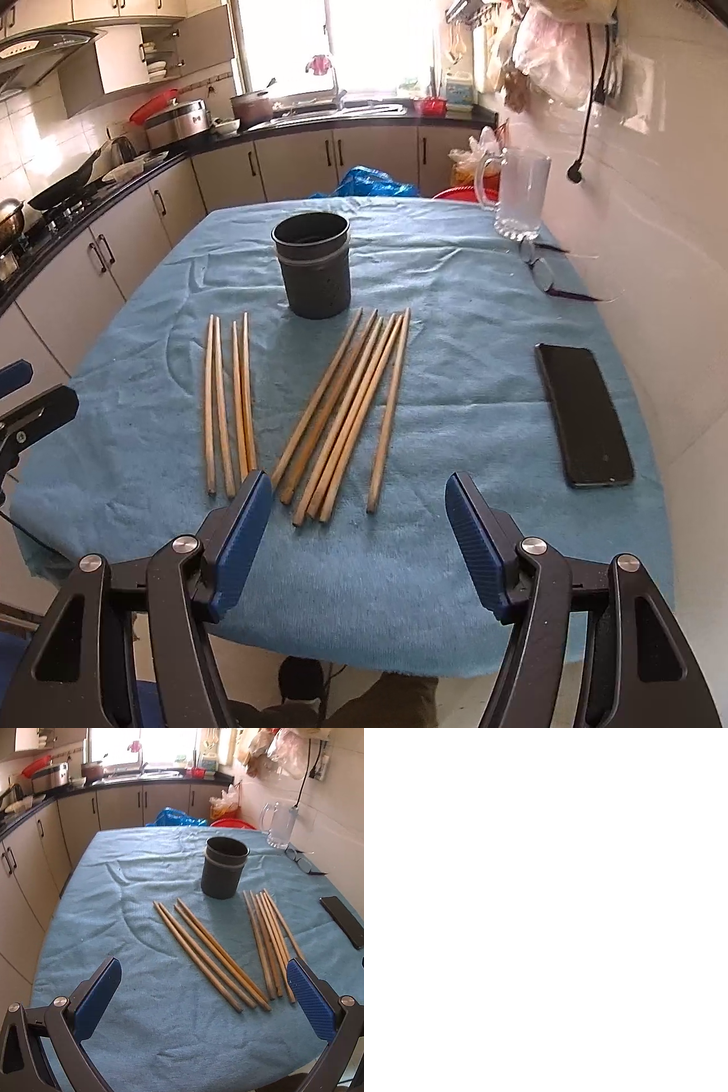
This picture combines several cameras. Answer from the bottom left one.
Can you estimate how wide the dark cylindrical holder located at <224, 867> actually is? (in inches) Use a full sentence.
Measured across, the dark cylindrical holder located at <224, 867> comes to 2.8 in.
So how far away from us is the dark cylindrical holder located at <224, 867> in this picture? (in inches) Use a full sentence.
In camera coordinates, the dark cylindrical holder located at <224, 867> has a depth of 13.0 in.
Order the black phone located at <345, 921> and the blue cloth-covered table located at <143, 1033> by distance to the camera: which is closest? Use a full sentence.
Of the black phone located at <345, 921> and the blue cloth-covered table located at <143, 1033>, the camera is closer to the blue cloth-covered table.
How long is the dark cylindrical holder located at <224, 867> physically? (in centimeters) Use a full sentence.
The actual length of the dark cylindrical holder located at <224, 867> is close to 12.5 cm.
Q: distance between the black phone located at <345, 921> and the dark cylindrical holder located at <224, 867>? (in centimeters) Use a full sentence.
As the crow flies, the black phone located at <345, 921> to the dark cylindrical holder located at <224, 867> is 30.9 cm.
